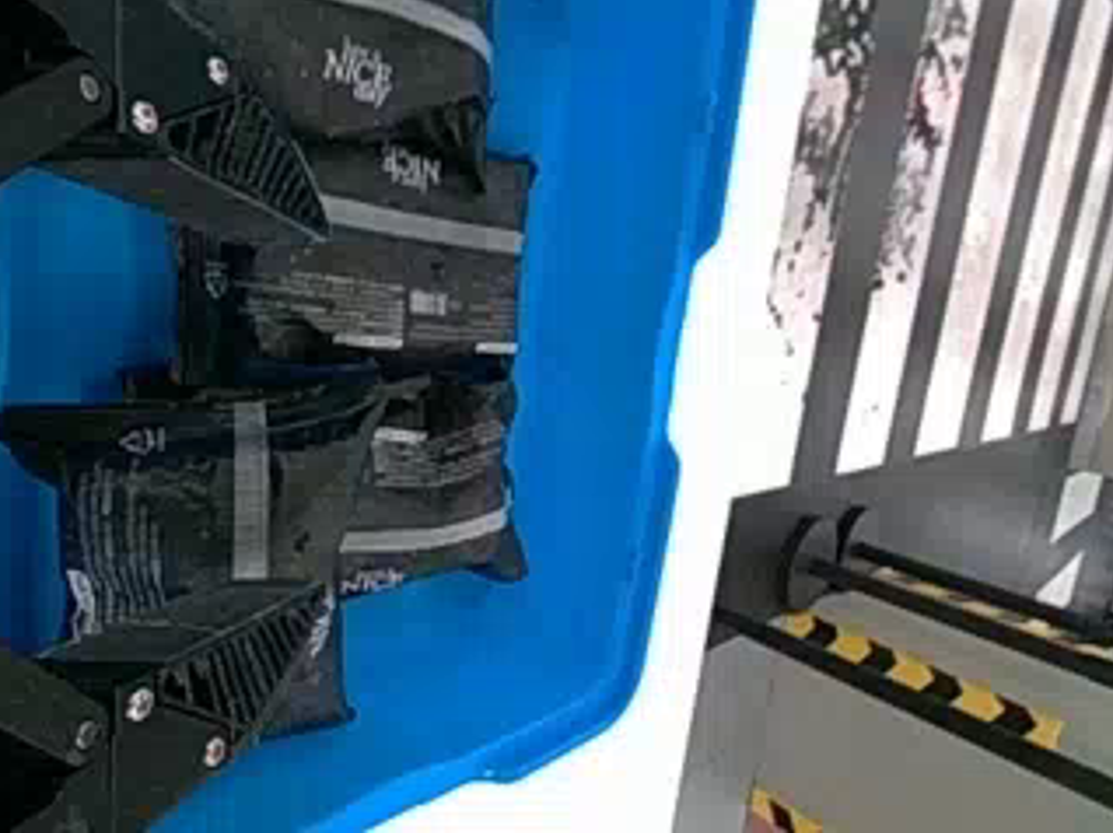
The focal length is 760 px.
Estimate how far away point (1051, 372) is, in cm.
455.4
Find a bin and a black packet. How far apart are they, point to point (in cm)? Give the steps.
Bin: pixel (495, 666), depth ≈ 31.6 cm
Black packet: pixel (407, 285), depth ≈ 25.0 cm
Offset across the image ≈ 15.0 cm
Depth offset = 31.6 - 25.0 = 6.6 cm
Straight-line distance = √(offset across the image² + depth offset²) = √(15.0² + 6.6²) = 16.4 cm
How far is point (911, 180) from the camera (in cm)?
243.8
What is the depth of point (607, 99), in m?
0.30
